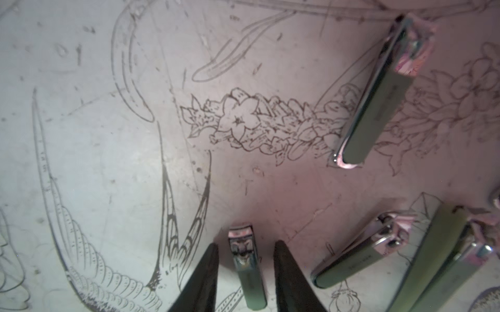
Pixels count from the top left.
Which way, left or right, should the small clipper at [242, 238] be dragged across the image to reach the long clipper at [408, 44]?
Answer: Right
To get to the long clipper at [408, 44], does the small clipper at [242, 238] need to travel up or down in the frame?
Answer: Up
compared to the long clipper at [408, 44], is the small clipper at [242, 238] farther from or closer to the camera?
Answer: Farther
